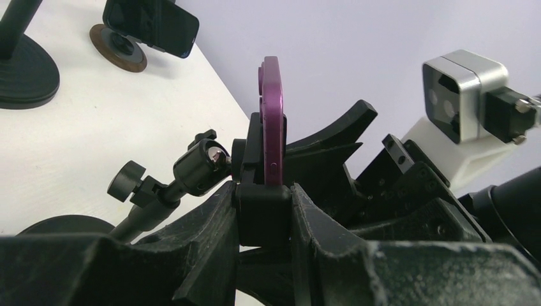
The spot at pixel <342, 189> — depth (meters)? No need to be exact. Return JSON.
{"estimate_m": 0.20}
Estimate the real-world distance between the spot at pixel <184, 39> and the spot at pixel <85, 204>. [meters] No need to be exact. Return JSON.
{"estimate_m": 0.32}
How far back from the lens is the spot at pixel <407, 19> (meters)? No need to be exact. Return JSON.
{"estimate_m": 0.60}
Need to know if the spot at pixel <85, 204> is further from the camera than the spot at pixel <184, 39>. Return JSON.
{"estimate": false}
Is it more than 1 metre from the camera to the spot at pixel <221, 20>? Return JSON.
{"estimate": false}
